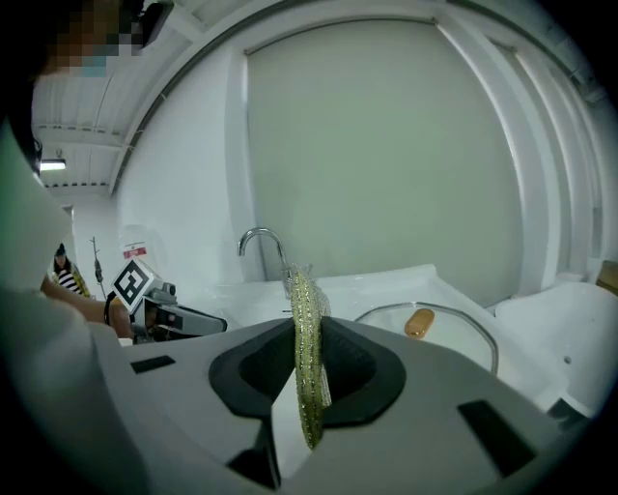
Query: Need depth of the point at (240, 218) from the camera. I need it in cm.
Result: 66.1
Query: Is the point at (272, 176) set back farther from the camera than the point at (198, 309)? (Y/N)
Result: Y
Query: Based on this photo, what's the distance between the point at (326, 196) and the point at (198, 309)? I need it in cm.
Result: 74.2
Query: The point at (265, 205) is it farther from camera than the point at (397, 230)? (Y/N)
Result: Y
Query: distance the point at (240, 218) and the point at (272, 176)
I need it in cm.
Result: 26.8
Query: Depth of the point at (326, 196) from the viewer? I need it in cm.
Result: 64.0
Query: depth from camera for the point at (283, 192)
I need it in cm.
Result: 69.0
